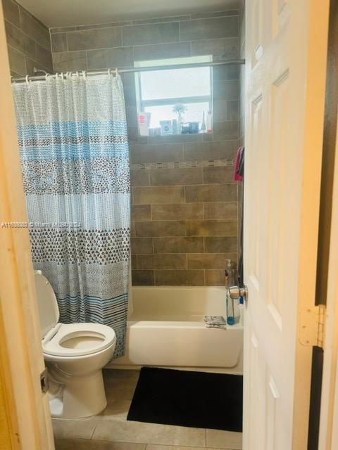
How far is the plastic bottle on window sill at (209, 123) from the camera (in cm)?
258.2
